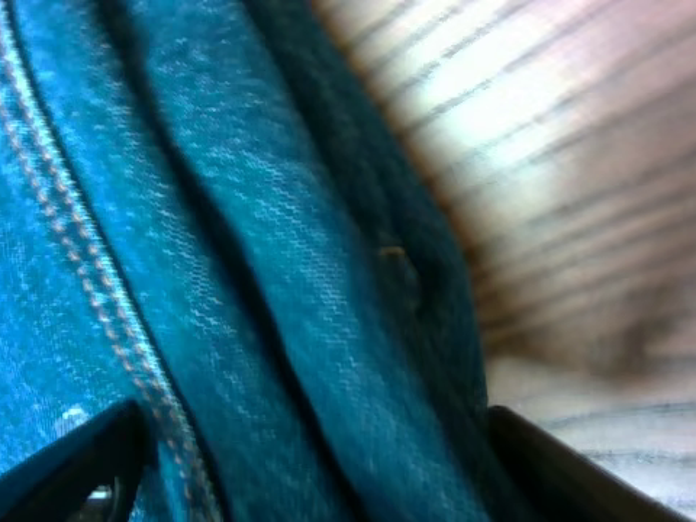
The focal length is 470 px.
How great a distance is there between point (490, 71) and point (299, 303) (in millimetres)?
71

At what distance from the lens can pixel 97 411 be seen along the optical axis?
0.09 meters

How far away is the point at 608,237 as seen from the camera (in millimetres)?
106

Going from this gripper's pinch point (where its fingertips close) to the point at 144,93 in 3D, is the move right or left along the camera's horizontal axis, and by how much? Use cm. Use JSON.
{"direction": "left", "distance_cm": 2.7}

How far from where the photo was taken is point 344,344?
0.07 meters

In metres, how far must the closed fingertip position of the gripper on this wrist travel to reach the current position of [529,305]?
0.06

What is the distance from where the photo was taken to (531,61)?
0.10 metres

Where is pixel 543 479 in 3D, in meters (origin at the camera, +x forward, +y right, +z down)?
(0.070, 0.028, 0.031)

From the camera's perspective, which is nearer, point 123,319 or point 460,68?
point 123,319

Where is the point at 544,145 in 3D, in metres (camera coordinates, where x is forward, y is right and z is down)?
(0.107, 0.043, -0.025)

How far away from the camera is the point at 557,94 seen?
0.10 m

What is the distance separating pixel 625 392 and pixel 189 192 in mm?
104

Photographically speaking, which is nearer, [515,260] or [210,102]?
[210,102]

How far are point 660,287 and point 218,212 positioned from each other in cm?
9.3

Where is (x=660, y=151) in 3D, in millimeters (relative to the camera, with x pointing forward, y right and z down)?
(99, 62, -22)

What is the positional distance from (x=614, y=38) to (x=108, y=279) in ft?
0.35

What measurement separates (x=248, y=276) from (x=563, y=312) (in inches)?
2.98

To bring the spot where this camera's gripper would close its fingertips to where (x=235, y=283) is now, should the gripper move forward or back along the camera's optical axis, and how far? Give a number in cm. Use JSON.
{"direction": "back", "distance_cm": 1.8}

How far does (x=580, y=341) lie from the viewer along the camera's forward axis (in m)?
0.11

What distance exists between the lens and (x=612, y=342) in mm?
110

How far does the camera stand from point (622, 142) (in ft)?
0.33

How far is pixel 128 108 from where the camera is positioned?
78 millimetres

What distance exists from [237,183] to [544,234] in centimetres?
7.2

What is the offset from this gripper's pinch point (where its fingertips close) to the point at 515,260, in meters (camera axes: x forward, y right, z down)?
(0.020, 0.048, -0.035)

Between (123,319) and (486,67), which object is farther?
(486,67)
